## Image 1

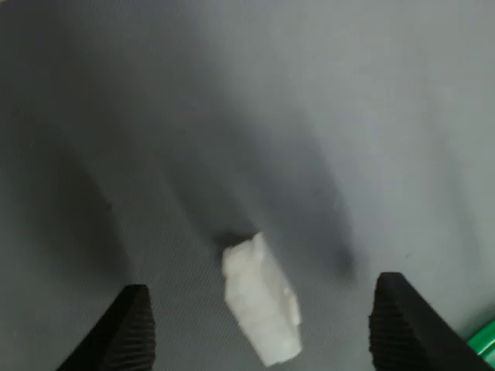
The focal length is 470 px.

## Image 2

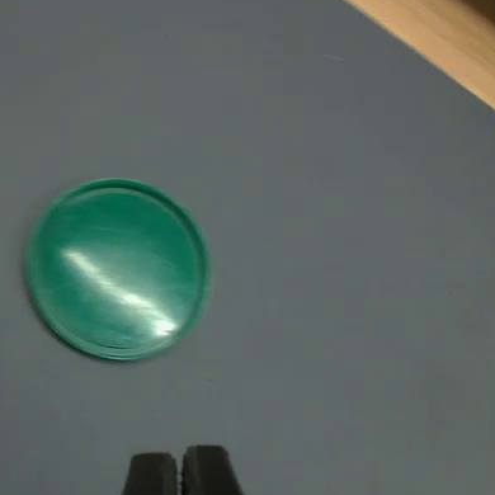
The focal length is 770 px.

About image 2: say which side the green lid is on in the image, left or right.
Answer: left
